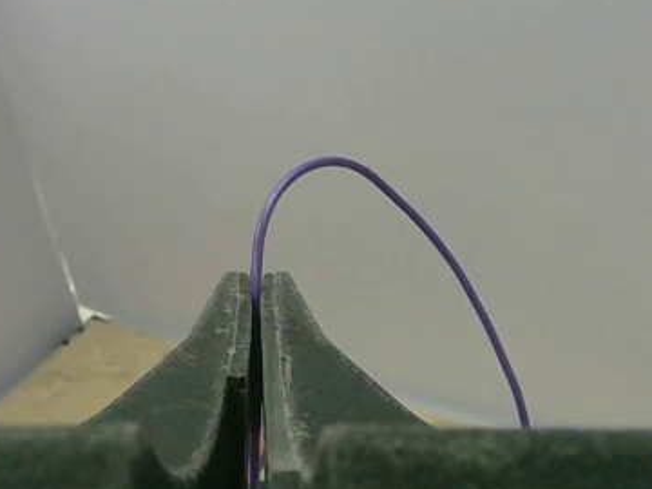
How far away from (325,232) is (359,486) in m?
0.770

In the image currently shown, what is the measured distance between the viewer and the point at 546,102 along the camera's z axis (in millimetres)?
618

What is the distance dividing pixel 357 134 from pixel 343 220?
99 millimetres

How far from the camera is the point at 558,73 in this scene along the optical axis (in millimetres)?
600

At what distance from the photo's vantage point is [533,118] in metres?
0.630

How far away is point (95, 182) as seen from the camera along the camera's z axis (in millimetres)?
943

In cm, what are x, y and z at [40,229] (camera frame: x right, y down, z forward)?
(-38.4, -2.1, 103.0)

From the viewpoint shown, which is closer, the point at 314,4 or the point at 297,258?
the point at 314,4

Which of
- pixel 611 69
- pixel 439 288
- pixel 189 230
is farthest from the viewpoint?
pixel 189 230

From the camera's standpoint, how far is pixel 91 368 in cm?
98.9

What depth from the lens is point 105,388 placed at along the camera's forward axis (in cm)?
95.2

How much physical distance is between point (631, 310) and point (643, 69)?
213 mm

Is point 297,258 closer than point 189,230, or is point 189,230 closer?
point 297,258

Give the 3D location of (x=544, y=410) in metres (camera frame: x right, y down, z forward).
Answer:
(0.209, 0.160, 0.788)

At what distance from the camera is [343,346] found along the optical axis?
2.895 ft

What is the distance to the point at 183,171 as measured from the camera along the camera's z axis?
857 mm

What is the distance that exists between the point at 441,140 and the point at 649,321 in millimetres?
229
